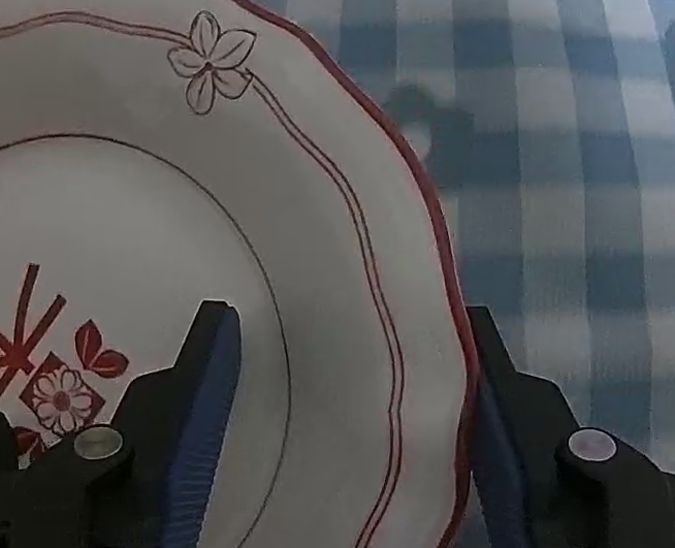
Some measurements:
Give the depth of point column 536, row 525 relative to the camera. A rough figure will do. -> around 3 inches
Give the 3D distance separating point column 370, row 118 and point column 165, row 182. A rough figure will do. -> around 2 inches
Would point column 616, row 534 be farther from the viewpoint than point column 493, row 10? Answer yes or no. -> no
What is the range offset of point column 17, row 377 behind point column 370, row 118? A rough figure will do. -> around 1 inch
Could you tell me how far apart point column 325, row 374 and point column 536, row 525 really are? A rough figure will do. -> around 2 inches
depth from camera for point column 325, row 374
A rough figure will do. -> around 5 inches
